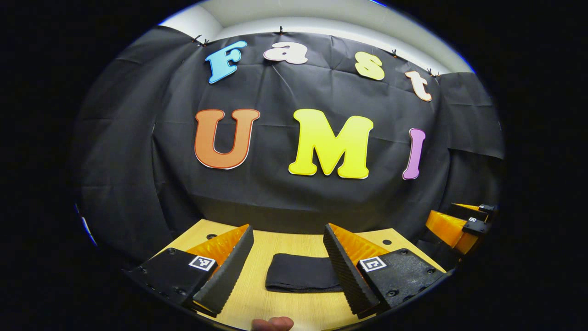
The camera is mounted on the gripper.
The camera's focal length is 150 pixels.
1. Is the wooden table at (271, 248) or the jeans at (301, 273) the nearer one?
jeans
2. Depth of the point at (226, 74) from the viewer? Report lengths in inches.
19.4
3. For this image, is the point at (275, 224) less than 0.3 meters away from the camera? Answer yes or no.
no
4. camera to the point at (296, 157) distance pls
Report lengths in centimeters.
54.1
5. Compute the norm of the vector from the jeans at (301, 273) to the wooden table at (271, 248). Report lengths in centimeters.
20.2
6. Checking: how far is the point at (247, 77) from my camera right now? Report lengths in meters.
0.500
